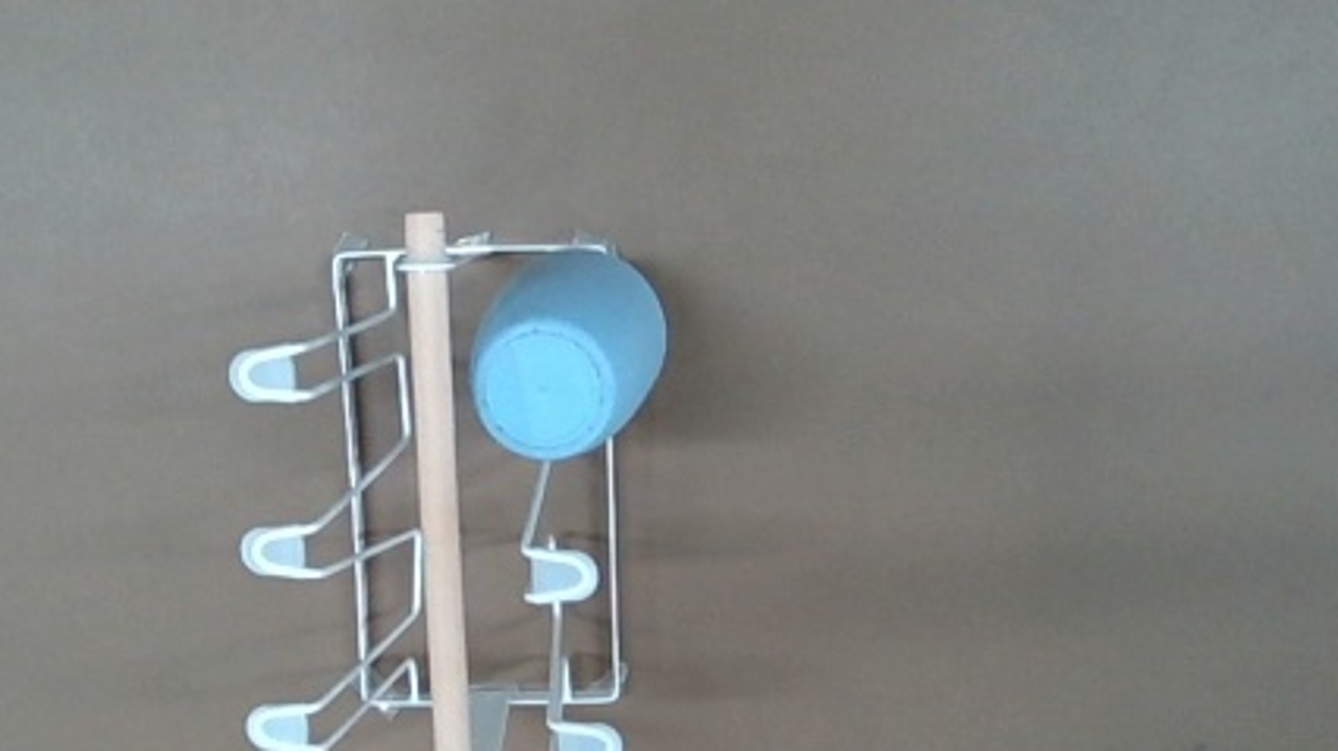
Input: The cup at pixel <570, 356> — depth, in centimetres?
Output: Roughly 43 cm from the viewpoint.
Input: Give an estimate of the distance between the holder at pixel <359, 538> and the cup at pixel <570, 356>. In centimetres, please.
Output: About 22 cm.
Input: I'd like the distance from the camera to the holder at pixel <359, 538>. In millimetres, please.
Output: Approximately 617 mm.
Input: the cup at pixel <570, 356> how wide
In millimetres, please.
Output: 67 mm wide.
